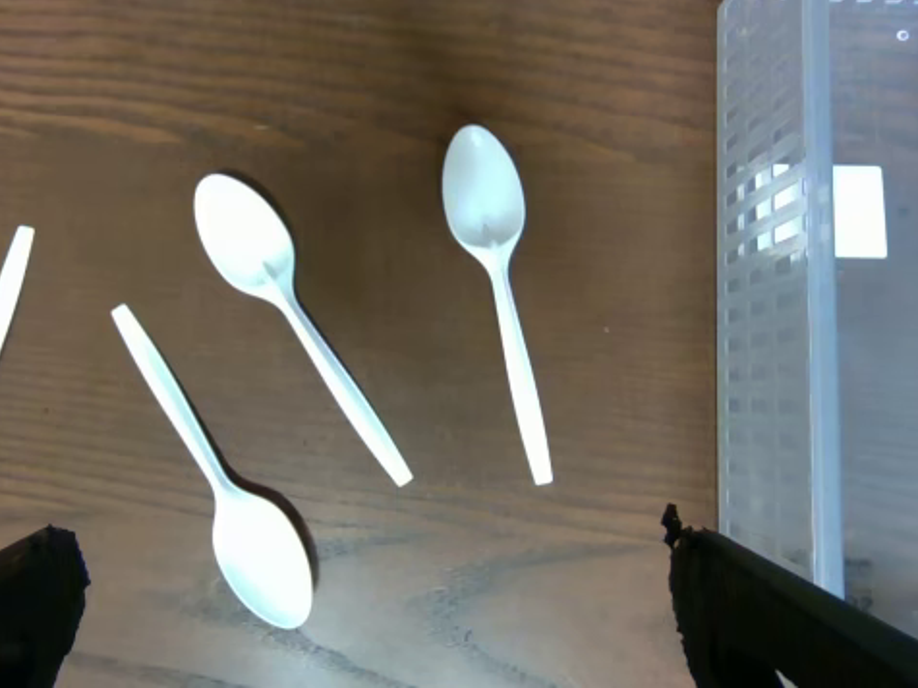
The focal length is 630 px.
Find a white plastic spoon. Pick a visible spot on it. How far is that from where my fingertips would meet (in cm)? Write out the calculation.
Where the fingertips would meet: at (365, 564), depth ≈ 9.5 cm
White plastic spoon: at (484, 194), depth ≈ 29.4 cm
Ahead = object depth - fingertip depth = 29.4 - 9.5 = 19.9 cm
Right of the fingertips ≈ 5.4 cm
Down from the fingertips ≈ -10.3 cm
Total distance = √(ahead² + right² + down²) = √(19.9² + 5.4² + (-10.3)²) = 23.0 cm
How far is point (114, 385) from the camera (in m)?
0.301
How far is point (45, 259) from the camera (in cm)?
30.7
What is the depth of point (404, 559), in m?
0.290
